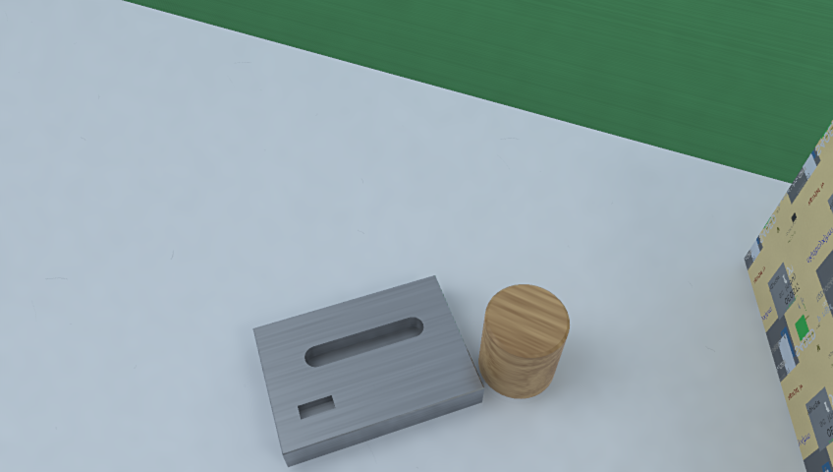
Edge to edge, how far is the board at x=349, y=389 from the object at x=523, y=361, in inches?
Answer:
0.2
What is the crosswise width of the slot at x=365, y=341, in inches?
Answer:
0.4
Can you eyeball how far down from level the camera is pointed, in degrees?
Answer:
53
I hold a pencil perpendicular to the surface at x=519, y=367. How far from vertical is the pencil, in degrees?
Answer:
90
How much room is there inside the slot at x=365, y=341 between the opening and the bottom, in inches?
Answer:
0.4
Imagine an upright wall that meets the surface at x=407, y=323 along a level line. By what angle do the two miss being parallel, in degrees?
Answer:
3
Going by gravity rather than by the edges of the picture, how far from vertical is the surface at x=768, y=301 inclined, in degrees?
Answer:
0
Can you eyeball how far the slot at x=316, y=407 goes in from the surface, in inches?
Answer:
0.2
